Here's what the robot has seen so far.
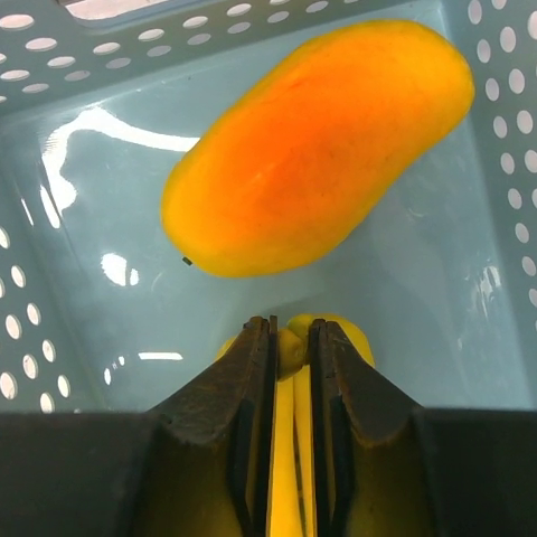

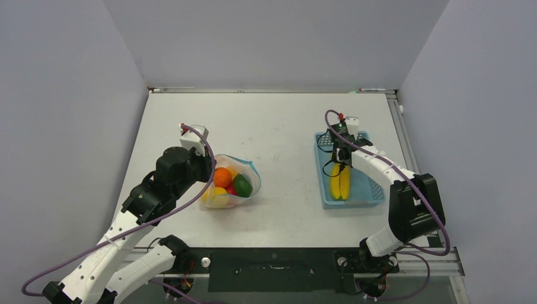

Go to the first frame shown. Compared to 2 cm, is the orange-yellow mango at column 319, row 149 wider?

Yes

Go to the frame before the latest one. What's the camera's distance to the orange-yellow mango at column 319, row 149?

15.1 cm

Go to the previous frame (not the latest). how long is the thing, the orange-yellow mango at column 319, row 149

11.1 cm

